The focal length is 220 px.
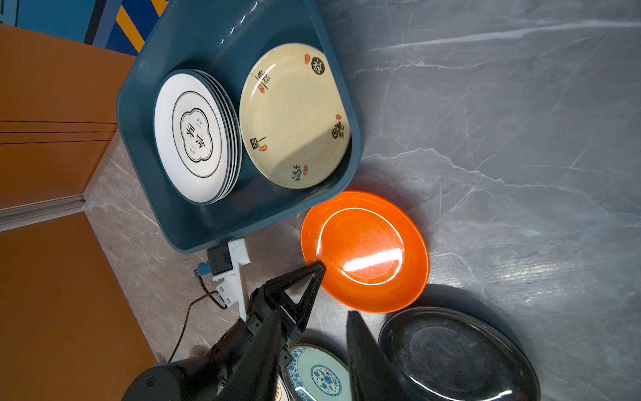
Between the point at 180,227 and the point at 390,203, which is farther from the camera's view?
the point at 180,227

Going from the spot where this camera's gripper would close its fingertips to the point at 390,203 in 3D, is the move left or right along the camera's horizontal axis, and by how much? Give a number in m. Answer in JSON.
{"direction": "right", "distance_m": 0.083}

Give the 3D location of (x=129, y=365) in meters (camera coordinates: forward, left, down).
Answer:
(0.671, 0.547, 0.480)

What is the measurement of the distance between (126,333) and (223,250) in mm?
708

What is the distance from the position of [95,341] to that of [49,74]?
0.672 metres

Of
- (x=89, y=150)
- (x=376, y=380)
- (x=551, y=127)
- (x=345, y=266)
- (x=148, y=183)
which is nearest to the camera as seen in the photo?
(x=376, y=380)

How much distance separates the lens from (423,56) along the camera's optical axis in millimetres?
210

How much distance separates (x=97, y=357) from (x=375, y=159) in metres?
0.909

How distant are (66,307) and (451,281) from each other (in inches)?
37.13

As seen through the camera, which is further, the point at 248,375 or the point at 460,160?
the point at 460,160

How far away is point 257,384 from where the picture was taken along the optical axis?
0.200 ft

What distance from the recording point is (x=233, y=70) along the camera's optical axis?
30.6 centimetres

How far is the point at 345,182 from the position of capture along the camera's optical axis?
19.4 cm

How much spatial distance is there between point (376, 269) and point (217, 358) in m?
0.206

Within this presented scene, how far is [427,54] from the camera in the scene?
0.208 metres

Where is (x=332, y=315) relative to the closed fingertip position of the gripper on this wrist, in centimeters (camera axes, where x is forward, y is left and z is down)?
(23.7, -3.0, 11.7)

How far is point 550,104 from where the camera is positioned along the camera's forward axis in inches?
7.01

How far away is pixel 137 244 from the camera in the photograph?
58.1cm

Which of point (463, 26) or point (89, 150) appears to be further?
point (89, 150)

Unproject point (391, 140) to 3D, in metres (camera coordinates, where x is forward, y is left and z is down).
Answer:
(0.238, -0.083, -0.053)

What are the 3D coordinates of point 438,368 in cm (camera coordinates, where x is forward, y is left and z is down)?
(26.7, -14.9, 19.4)

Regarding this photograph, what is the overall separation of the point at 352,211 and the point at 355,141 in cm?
10.4

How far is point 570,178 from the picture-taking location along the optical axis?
0.598 ft

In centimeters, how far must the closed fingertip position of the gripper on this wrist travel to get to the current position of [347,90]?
15.4

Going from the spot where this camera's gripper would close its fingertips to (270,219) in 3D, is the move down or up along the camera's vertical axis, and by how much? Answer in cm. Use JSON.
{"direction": "up", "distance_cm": 2.5}

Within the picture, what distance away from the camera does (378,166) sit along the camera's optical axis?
25.0 cm

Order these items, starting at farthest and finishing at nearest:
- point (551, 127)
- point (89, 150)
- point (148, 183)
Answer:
point (89, 150) > point (148, 183) > point (551, 127)
